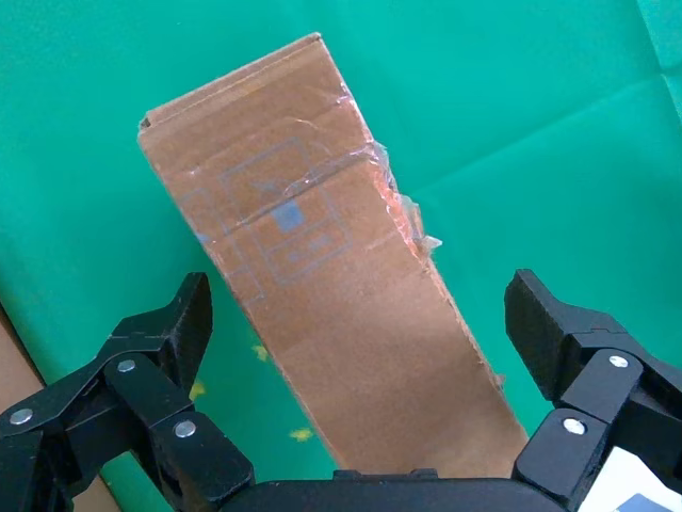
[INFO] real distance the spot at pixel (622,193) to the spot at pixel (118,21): 44.0 centimetres.
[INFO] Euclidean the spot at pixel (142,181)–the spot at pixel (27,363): 15.8 centimetres.
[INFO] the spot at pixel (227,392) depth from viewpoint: 37.2 centimetres.
